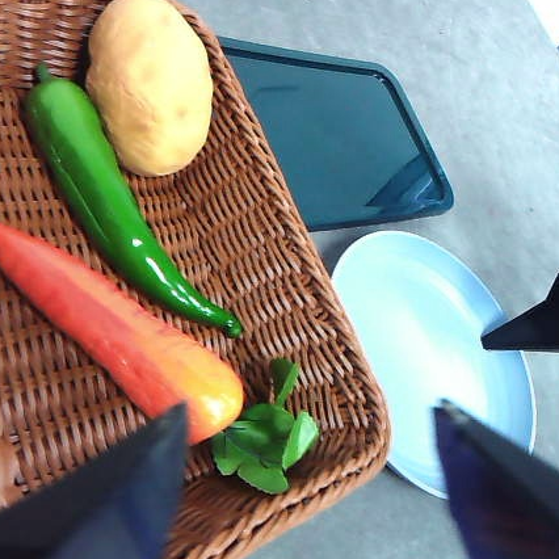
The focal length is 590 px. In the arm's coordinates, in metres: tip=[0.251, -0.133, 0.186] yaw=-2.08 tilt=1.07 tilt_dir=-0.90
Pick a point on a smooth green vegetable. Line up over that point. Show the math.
Smooth green vegetable: pixel (62, 118)
Spot straight below the gripper: (83, 553)
Offset right in the picture: about -0.061 m
Offset up in the picture: about 0.186 m
Picture right, in the arm's axes = (cos(yaw), sin(yaw)) = (cos(-2.08), sin(-2.08)) = (-0.487, -0.873)
Picture up, in the arm's axes = (-sin(yaw), cos(yaw)) = (0.873, -0.487)
Move = offset right * picture right + offset up * picture up = -0.061 * (-0.487, -0.873) + 0.186 * (0.873, -0.487) = (0.192, -0.037) m
New position = tip + move = (0.251, -0.133) + (0.192, -0.037) = (0.443, -0.170) m
Distance to move = sqrt(0.192^2 + (-0.037)^2) = 0.196 m
Lined up before the move (within 0.02 m)? 0.196 >= 0.02, so no
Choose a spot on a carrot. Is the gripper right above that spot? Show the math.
Carrot: pixel (162, 368)
Spot straight below the gripper: (83, 553)
Offset right in the picture: about 0.008 m
Offset up in the picture: about 0.071 m
Picture right, in the arm's axes = (cos(yaw), sin(yaw)) = (cos(-2.08), sin(-2.08)) = (-0.487, -0.873)
Picture up, in the arm's axes = (-sin(yaw), cos(yaw)) = (0.873, -0.487)
Move = offset right * picture right + offset up * picture up = 0.008 * (-0.487, -0.873) + 0.071 * (0.873, -0.487) = (0.058, -0.042) m
New position = tip + move = (0.251, -0.133) + (0.058, -0.042) = (0.309, -0.175) m
Distance to move = sqrt(0.058^2 + (-0.042)^2) = 0.072 m
Lined up (within 0.02 m)? 0.072 >= 0.02, so no
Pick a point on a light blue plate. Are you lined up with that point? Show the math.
Light blue plate: pixel (421, 311)
Spot straight below the gripper: (83, 553)
Offset right in the picture: about 0.219 m
Offset up in the picture: about 0.198 m
Picture right, in the arm's axes = (cos(yaw), sin(yaw)) = (cos(-2.08), sin(-2.08)) = (-0.487, -0.873)
Picture up, in the arm's axes = (-sin(yaw), cos(yaw)) = (0.873, -0.487)
Move = offset right * picture right + offset up * picture up = 0.219 * (-0.487, -0.873) + 0.198 * (0.873, -0.487) = (0.066, -0.288) m
New position = tip + move = (0.251, -0.133) + (0.066, -0.288) = (0.317, -0.421) m
Distance to move = sqrt(0.066^2 + (-0.288)^2) = 0.295 m
Lined up (within 0.02 m)? 0.295 >= 0.02, so no
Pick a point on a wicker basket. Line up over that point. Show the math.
Wicker basket: pixel (21, 407)
Spot straight below the gripper: (83, 553)
Offset right in the picture: about -0.039 m
Offset up in the picture: about 0.054 m
Picture right, in the arm's axes = (cos(yaw), sin(yaw)) = (cos(-2.08), sin(-2.08)) = (-0.487, -0.873)
Picture up, in the arm's axes = (-sin(yaw), cos(yaw)) = (0.873, -0.487)
Move = offset right * picture right + offset up * picture up = -0.039 * (-0.487, -0.873) + 0.054 * (0.873, -0.487) = (0.066, 0.008) m
New position = tip + move = (0.251, -0.133) + (0.066, 0.008) = (0.317, -0.125) m
Distance to move = sqrt(0.066^2 + 0.008^2) = 0.066 m
Lined up before the move (within 0.02 m)? 0.066 >= 0.02, so no
